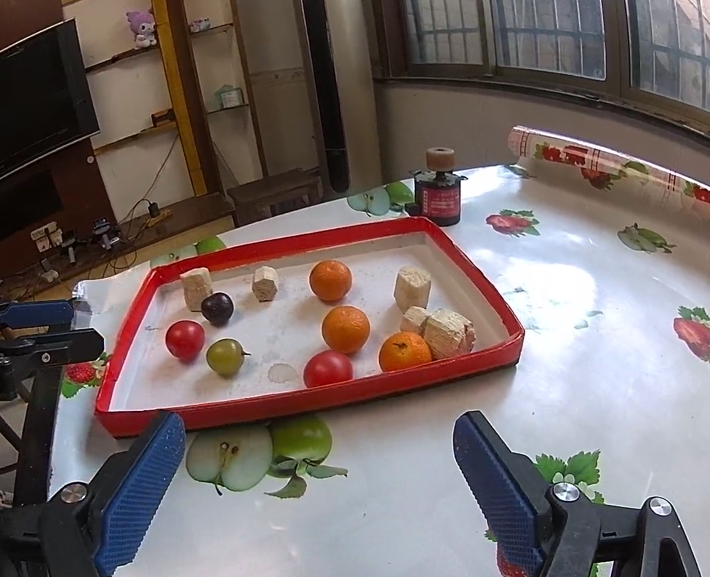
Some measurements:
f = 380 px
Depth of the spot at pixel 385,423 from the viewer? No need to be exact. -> The depth is 22 cm.
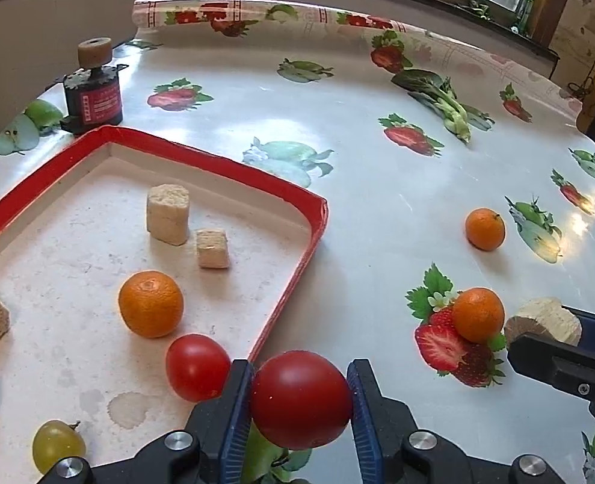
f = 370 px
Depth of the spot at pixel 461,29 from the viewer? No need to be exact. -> The depth is 110 cm.
